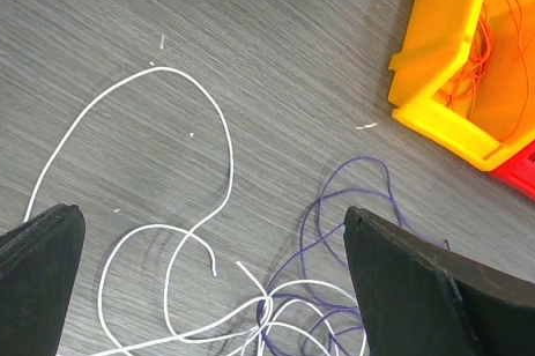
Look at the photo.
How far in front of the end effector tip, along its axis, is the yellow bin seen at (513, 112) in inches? ~8.0 in
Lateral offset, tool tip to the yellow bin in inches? 10.3 in to the right
